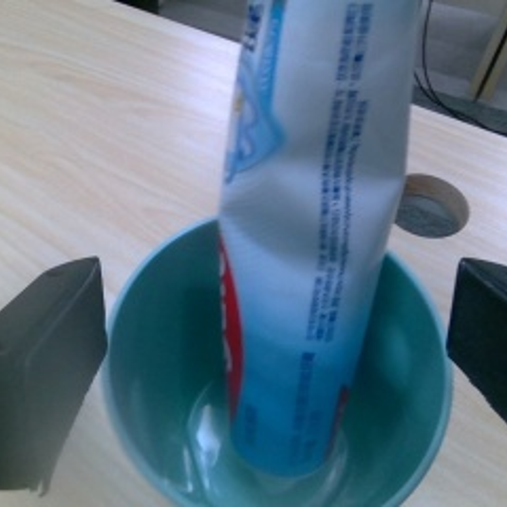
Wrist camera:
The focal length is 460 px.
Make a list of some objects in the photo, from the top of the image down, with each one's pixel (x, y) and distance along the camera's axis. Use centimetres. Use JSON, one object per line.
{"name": "white toothpaste tube", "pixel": [315, 159], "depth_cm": 10.9}
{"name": "teal plastic cup", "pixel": [163, 374], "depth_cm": 15.7}

